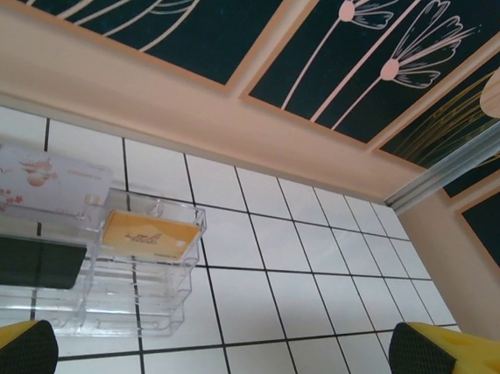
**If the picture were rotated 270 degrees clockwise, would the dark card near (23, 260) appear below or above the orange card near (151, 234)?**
below

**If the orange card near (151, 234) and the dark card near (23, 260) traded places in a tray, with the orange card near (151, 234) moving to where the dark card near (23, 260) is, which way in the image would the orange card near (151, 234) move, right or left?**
left

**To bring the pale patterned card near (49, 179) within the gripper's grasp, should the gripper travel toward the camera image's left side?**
yes

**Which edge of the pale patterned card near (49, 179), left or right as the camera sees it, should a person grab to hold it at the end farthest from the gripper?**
left

